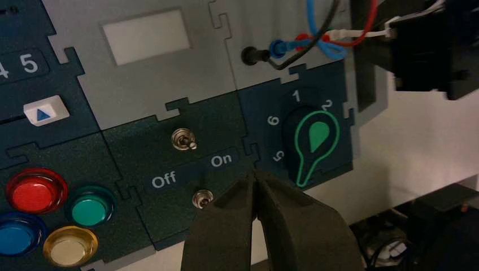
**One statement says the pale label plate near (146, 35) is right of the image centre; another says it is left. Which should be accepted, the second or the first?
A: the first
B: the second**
B

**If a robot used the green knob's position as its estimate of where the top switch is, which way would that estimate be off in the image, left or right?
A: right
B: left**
A

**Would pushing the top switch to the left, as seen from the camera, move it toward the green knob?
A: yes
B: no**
B

